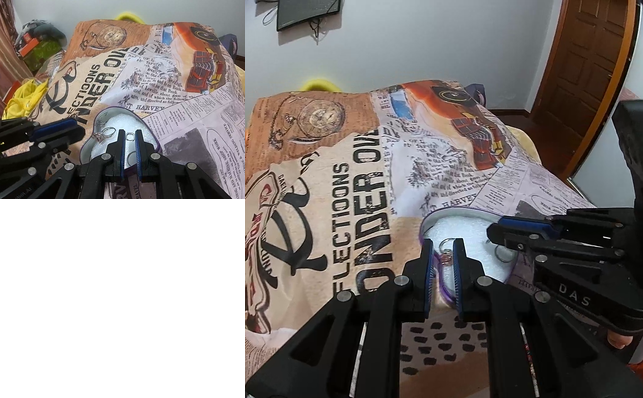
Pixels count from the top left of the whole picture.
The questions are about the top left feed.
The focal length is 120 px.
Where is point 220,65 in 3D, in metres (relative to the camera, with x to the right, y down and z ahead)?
(0.265, -0.098, 0.232)

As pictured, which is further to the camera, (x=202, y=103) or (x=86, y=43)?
(x=86, y=43)

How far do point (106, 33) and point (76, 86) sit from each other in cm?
32.9

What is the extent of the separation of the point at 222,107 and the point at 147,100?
0.139 m

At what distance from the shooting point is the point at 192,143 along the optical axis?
12.9cm

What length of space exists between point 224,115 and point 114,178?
188mm

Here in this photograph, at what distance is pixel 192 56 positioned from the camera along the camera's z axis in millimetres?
312

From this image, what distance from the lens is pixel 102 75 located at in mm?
258

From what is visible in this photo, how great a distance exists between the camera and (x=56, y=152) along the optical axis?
87 millimetres

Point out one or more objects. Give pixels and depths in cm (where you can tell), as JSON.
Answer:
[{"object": "pink stone", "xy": [99, 137], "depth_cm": 15.4}, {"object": "small plain ring", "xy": [130, 136]}]

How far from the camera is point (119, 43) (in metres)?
0.438

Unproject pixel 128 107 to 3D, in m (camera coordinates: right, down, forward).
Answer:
(0.010, 0.015, 0.206)

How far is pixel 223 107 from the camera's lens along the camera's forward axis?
0.485ft

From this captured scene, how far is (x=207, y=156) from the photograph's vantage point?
0.109 m

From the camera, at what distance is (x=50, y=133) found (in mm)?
102

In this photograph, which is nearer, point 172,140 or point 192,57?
point 172,140

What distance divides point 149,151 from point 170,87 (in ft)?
0.529

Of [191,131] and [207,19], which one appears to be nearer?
[191,131]
